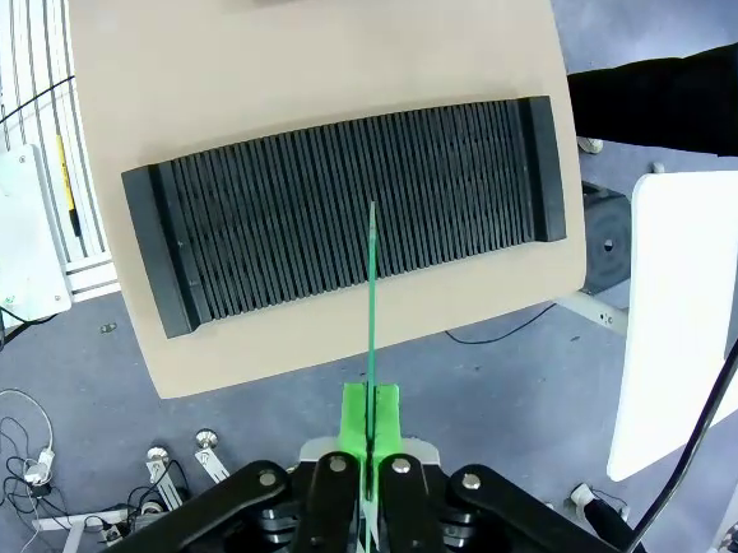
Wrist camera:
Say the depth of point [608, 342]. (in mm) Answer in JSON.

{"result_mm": 1838}

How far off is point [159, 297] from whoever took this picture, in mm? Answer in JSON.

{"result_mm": 431}

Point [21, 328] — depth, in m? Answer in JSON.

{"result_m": 0.547}

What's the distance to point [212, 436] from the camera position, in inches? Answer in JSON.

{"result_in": 56.5}

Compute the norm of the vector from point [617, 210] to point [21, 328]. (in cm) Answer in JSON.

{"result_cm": 143.1}

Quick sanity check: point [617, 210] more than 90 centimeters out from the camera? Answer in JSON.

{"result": true}

